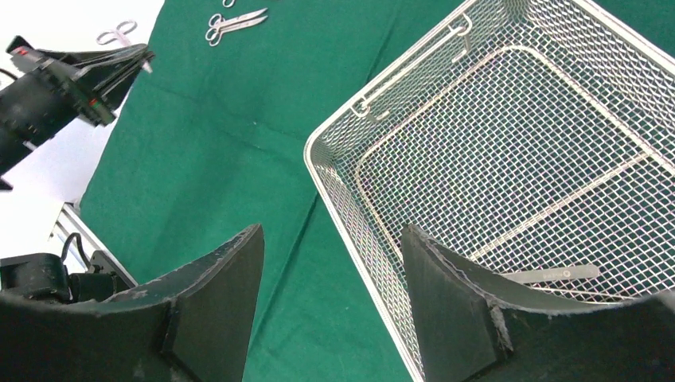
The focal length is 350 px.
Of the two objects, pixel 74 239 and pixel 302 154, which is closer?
pixel 302 154

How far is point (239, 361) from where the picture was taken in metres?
0.111

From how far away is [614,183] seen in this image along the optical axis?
0.852 feet

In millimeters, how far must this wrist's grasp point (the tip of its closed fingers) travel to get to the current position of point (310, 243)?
247

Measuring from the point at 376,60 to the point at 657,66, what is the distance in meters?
0.252

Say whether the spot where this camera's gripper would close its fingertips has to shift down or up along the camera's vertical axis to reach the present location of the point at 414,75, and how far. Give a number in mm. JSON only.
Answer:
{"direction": "up", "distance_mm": 124}

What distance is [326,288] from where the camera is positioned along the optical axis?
1.210ft

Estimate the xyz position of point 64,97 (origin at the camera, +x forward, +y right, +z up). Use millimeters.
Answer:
(351, -279, 98)

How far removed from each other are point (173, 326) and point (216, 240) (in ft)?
1.409

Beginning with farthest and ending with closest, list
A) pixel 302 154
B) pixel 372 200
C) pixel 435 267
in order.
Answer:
1. pixel 302 154
2. pixel 372 200
3. pixel 435 267

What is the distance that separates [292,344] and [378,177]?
0.206 m

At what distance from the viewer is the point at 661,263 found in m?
0.236

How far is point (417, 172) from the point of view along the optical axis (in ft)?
1.136

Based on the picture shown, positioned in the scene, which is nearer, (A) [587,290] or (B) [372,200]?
(A) [587,290]

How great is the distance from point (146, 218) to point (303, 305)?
351mm

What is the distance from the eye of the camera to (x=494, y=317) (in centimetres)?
6.3

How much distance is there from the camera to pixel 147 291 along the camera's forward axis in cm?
7.7

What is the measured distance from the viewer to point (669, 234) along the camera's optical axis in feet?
0.781

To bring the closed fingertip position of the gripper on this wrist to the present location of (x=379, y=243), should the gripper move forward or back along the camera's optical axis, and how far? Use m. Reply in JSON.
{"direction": "forward", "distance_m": 0.195}

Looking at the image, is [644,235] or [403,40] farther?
[403,40]

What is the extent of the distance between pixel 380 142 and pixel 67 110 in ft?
1.095

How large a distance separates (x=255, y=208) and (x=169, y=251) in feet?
0.593

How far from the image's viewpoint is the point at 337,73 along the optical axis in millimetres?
427

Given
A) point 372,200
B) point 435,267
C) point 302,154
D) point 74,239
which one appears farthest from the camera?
point 74,239

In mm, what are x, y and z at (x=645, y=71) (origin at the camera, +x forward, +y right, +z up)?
(227, 205, 80)

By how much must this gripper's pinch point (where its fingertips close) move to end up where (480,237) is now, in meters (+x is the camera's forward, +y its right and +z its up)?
(0.155, 0.130, -0.023)

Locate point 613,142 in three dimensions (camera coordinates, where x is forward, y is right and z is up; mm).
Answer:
(267, 217, 39)
